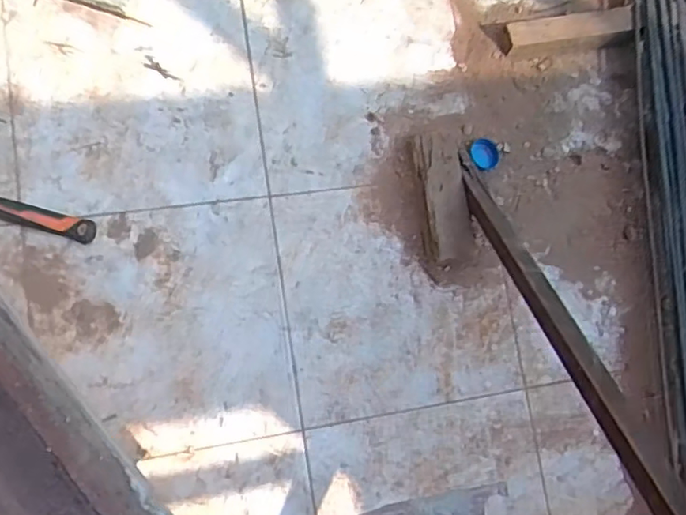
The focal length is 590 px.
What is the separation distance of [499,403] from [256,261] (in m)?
0.479

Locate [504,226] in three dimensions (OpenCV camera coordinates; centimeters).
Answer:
(24.3, -4.7, 88.3)

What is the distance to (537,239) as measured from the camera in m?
1.031

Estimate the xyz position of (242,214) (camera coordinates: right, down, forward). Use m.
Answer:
(-0.171, -0.073, 0.996)

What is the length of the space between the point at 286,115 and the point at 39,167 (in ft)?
1.360

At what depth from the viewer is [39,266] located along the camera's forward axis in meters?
0.945

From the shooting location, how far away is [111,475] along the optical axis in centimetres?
66.0

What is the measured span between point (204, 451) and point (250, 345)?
18.2 cm

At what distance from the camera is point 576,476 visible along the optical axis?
102.6 centimetres

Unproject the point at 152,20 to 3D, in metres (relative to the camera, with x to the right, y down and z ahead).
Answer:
(-0.328, -0.409, 1.014)

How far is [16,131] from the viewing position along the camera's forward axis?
3.160ft

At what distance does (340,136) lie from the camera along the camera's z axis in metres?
1.029

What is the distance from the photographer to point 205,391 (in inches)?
37.85

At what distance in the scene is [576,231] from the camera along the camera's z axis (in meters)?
1.032

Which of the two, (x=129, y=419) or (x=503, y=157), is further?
(x=503, y=157)

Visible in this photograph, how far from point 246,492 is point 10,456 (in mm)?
426

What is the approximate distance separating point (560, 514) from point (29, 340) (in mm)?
880

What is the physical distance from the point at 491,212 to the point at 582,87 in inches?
13.63

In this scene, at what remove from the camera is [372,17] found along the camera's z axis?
1.050m
